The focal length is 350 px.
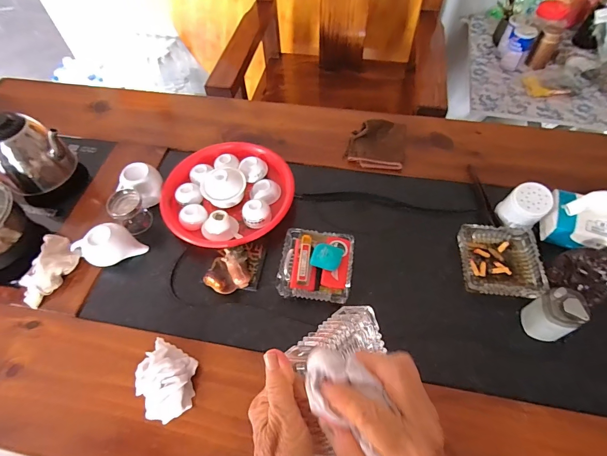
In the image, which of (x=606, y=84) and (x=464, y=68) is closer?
(x=606, y=84)

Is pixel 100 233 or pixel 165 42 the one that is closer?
pixel 100 233

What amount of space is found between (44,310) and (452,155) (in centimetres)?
83.4

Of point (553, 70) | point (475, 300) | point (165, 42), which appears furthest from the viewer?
point (165, 42)

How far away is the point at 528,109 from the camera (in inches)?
40.92

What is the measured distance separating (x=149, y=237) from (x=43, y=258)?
17.4 centimetres

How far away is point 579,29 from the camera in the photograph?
120.1cm

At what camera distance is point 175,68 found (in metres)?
1.72

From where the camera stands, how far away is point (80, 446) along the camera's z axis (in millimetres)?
478

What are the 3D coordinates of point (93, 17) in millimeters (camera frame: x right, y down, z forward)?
(-1108, -1107, 1833)

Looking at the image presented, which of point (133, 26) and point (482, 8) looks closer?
point (482, 8)

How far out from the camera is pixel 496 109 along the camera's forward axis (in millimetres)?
1055

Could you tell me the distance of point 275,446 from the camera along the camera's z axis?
251 millimetres

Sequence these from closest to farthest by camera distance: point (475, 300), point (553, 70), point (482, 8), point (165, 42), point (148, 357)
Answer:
point (148, 357)
point (475, 300)
point (553, 70)
point (482, 8)
point (165, 42)

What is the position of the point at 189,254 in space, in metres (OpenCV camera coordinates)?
(-0.214, 0.050, 0.651)

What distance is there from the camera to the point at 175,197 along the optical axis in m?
0.69

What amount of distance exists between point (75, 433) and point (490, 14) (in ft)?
5.70

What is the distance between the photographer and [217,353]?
544mm

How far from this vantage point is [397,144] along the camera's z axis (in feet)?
2.43

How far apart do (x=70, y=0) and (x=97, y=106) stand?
1419 mm

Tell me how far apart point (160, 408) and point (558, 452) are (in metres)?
0.54

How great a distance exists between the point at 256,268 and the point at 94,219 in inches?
16.80

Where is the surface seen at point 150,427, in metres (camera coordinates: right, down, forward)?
(-0.214, 0.278, 0.485)
